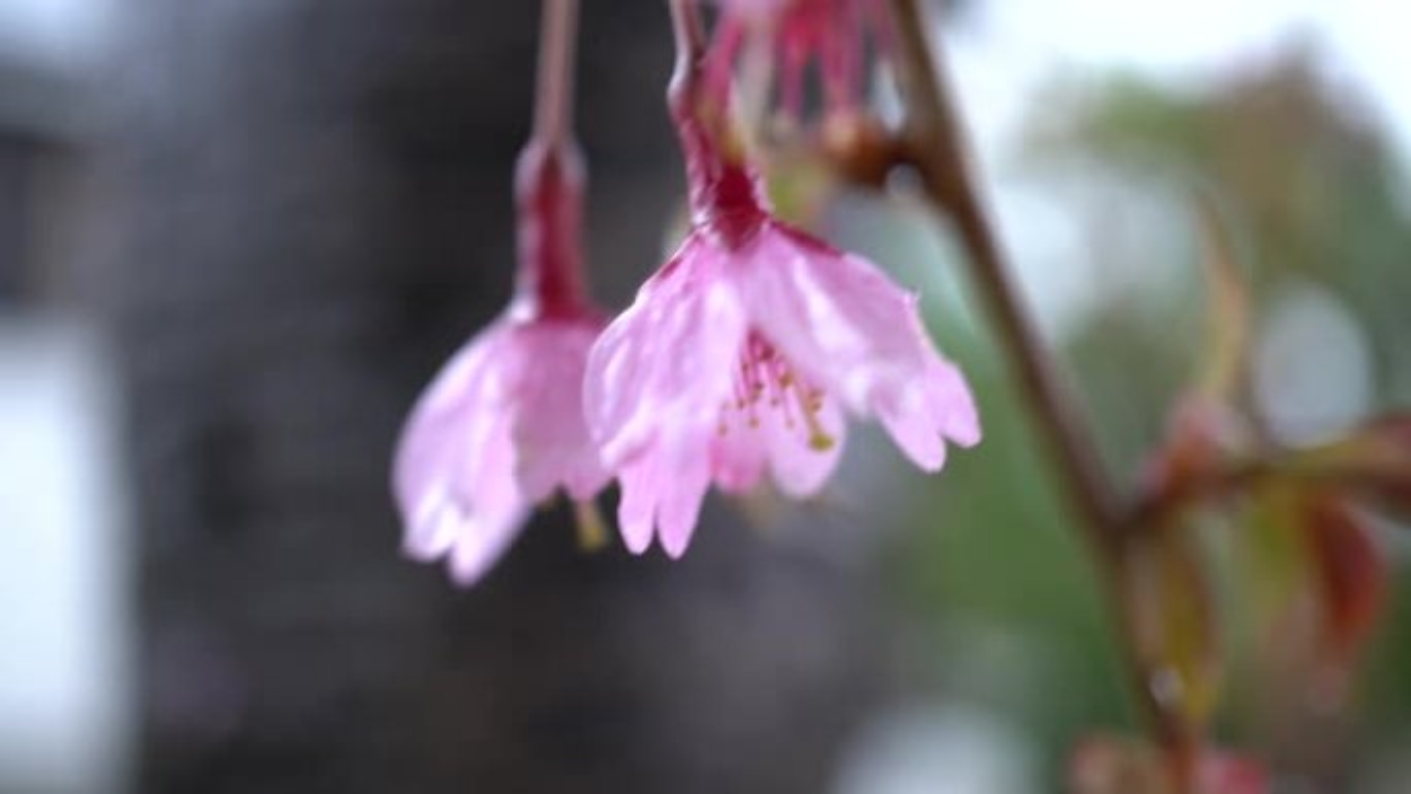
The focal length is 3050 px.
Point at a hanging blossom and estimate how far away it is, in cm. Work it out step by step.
Pixel: (506, 394)
Edge pixels: (452, 576), (572, 151)
Size in the image = sqrt((572 - 452)**2 + (576 - 151)**2) = 442 px
Real size ~ 2.8 cm
Distance from the camera = focal length * real size / size in the image = 3050 * 2.8 / 442 = 19.3 cm
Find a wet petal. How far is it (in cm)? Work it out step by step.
Pixel: (857, 341)
Edge pixels: (756, 244), (968, 444)
Size in the image = sqrt((968 - 756)**2 + (444 - 244)**2) = 291 px
Real size ~ 1.6 cm
Distance from the camera = focal length * real size / size in the image = 3050 * 1.6 / 291 = 16.8 cm
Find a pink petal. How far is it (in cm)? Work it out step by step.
Pixel: (461, 462)
Edge pixels: (456, 576), (479, 335)
Size in the image = sqrt((479 - 456)**2 + (576 - 335)**2) = 242 px
Real size ~ 1.5 cm
Distance from the camera = focal length * real size / size in the image = 3050 * 1.5 / 242 = 18.9 cm
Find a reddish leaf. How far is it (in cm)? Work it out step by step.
Pixel: (1222, 308)
Edge pixels: (1209, 196), (1228, 401)
Size in the image = sqrt((1228 - 1209)**2 + (401 - 196)**2) = 206 px
Real size ~ 1.5 cm
Distance from the camera = focal length * real size / size in the image = 3050 * 1.5 / 206 = 22.2 cm
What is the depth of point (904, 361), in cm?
16.4
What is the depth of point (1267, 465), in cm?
21.7
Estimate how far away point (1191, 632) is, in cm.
21.4
